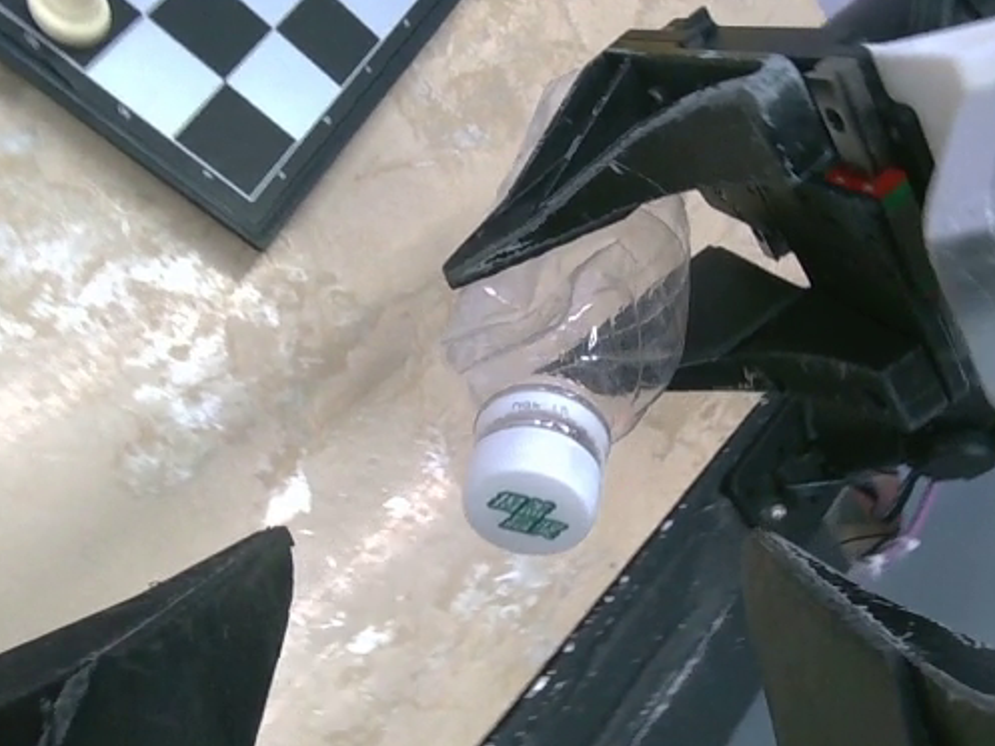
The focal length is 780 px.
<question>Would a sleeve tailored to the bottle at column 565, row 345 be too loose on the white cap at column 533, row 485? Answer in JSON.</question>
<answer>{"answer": "yes"}</answer>
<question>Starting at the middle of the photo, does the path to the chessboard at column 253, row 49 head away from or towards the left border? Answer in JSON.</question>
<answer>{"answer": "towards"}</answer>
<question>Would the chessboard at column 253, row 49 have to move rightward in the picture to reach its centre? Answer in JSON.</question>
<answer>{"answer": "yes"}</answer>
